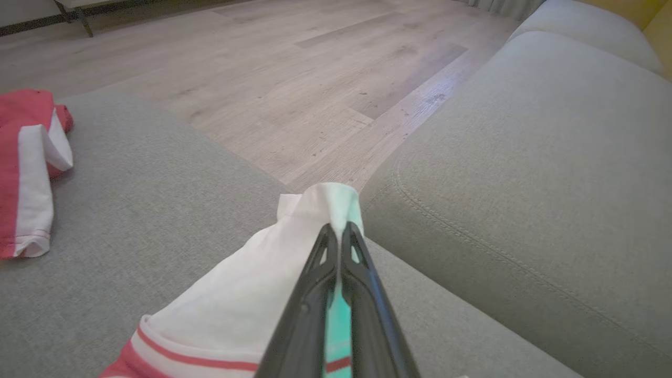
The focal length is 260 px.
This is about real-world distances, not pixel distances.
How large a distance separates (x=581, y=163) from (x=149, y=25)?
79.31 inches

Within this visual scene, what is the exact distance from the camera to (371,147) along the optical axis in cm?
92.3

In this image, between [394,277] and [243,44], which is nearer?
[394,277]

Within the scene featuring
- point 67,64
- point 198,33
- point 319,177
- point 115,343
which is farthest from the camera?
point 198,33

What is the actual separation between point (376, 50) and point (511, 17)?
190.9 cm

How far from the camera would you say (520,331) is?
299 mm

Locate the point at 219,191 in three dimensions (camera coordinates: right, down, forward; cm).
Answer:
(-11.7, -1.9, 25.9)

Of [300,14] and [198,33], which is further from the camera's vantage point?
[300,14]

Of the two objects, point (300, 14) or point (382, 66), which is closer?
point (382, 66)

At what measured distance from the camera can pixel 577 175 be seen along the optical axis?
1.123ft

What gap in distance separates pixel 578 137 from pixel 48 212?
0.665 metres

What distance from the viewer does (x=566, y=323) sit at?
0.902 feet

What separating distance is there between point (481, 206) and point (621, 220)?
0.569ft

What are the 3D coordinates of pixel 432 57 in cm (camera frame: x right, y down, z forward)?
(56.3, -89.6, 149.6)

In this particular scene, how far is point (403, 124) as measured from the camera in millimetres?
1033

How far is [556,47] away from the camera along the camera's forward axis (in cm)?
73.5

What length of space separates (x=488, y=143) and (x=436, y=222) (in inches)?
6.36

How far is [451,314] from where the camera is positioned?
214 millimetres

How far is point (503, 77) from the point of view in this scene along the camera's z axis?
554 millimetres

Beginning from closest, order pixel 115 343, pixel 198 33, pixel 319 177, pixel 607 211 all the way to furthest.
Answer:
pixel 115 343
pixel 607 211
pixel 319 177
pixel 198 33

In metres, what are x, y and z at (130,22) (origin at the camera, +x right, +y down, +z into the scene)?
(-1.176, -1.079, 1.419)

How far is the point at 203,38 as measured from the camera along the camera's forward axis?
4.452ft

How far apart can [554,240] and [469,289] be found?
0.357 feet
